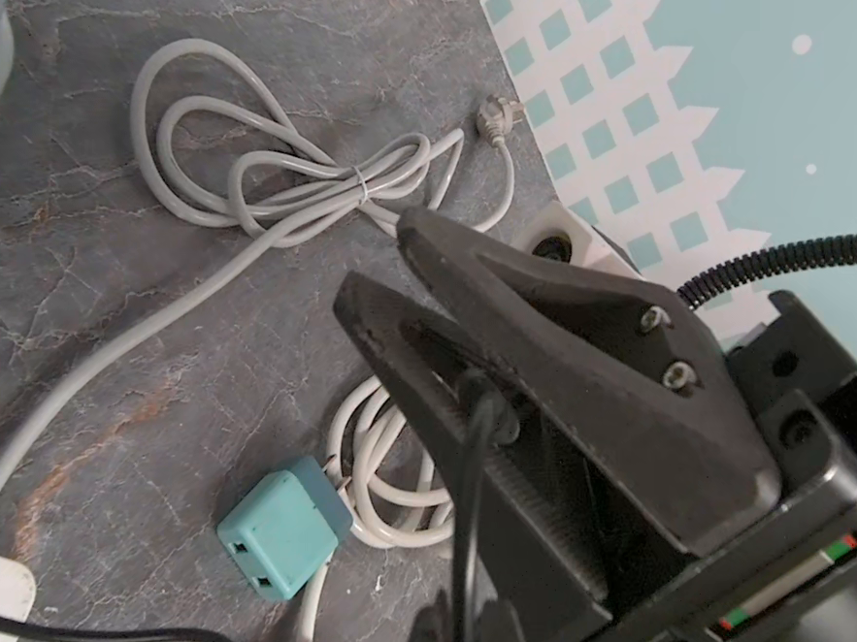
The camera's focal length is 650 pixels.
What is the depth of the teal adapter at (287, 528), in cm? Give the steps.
Real span ~ 4.5 cm
Opposite edges: (250, 491), (323, 564)
Apparent span = sqrt((323 - 250)**2 + (564 - 491)**2) = 103 px
Distance from the camera = focal length * real span / apparent span = 650 * 4.5 / 103 = 28.4 cm
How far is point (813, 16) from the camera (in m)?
0.565
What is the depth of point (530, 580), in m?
0.136
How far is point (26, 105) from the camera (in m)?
0.287
